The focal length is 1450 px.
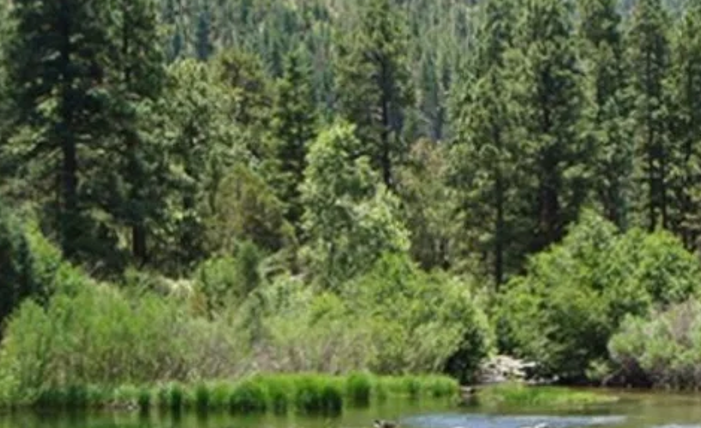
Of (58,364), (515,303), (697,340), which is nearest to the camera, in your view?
(58,364)

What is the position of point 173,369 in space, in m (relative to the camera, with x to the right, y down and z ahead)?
(-5.67, 4.97, 46.64)

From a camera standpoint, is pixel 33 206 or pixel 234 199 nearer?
pixel 33 206

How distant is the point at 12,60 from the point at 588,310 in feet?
83.9

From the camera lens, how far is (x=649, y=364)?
56.5 m

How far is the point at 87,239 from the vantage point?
188ft

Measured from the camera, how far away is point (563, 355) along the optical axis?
201 ft

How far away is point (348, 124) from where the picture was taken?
7164 centimetres

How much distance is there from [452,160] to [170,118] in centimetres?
1544

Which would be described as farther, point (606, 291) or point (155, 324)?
point (606, 291)

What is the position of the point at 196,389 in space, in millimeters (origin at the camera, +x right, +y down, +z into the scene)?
(-4724, 5384, 44522)

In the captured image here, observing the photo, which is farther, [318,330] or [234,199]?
[234,199]

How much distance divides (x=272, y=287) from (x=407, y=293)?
5.32 metres

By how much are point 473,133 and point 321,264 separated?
13.6 metres

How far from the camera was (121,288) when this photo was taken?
173 ft

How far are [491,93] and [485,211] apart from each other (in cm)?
624

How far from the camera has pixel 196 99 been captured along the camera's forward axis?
7802cm

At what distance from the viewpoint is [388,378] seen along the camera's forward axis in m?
51.0

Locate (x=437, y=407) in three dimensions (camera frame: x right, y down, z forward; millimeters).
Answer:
(2832, 6294, 47284)

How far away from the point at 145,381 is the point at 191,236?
27394 mm

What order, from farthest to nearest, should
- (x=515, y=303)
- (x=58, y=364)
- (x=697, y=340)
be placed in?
(x=515, y=303) > (x=697, y=340) > (x=58, y=364)

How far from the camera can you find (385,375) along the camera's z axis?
53.1 m

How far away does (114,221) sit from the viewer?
197 feet
